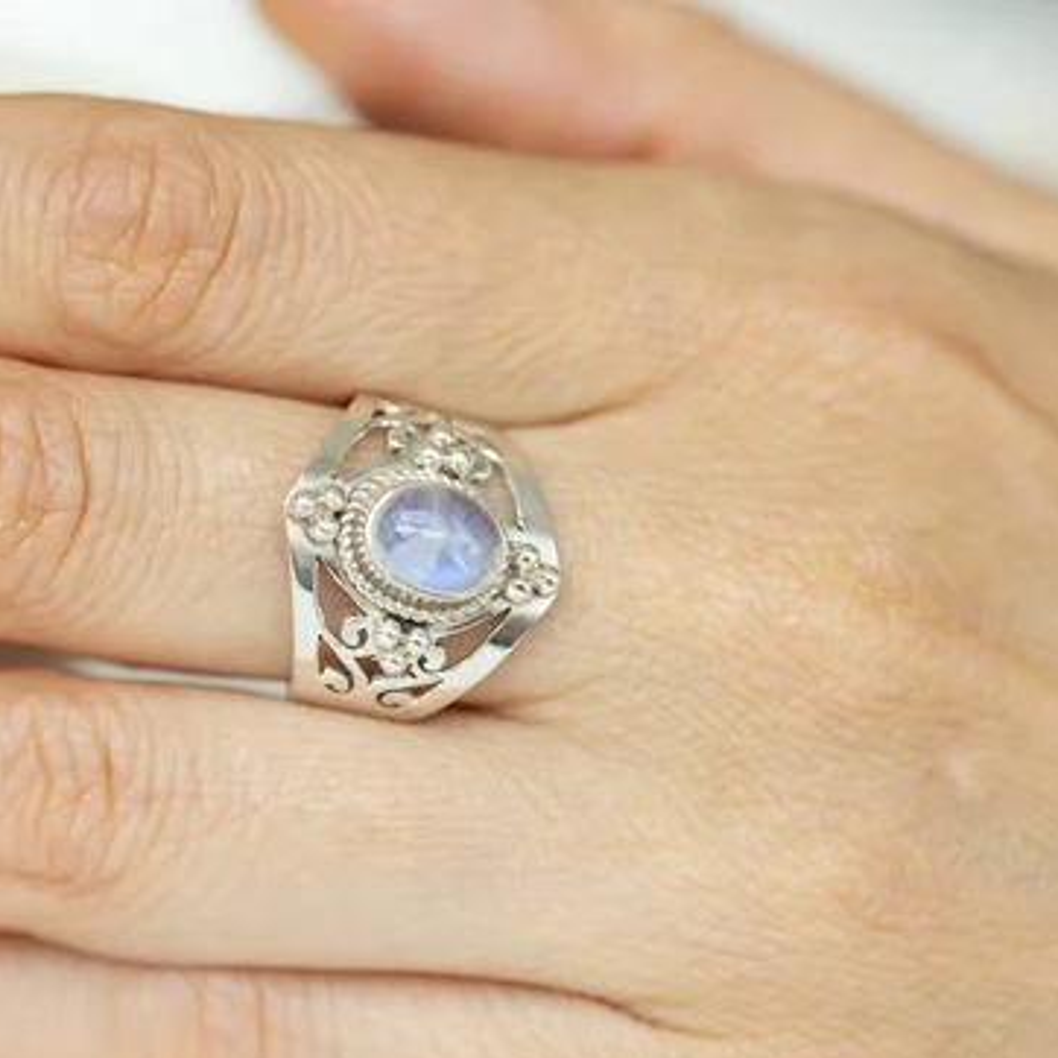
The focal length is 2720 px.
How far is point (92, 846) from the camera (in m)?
0.18
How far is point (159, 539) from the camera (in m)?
0.18
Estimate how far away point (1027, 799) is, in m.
0.19
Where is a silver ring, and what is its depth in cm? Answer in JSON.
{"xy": [413, 562], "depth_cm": 17.9}
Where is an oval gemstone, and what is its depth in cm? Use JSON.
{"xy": [436, 539], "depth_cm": 18.0}
